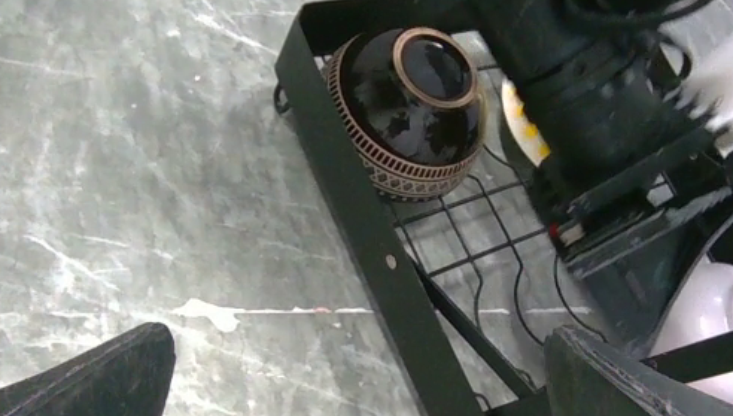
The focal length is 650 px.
Camera distance of the spot at pixel x=304, y=27?
Answer:
382 mm.
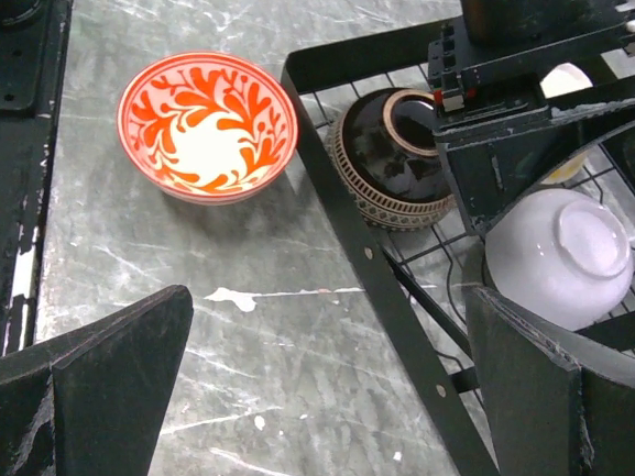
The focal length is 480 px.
Camera distance of the spot at pixel x=327, y=247?
Answer:
364 mm.
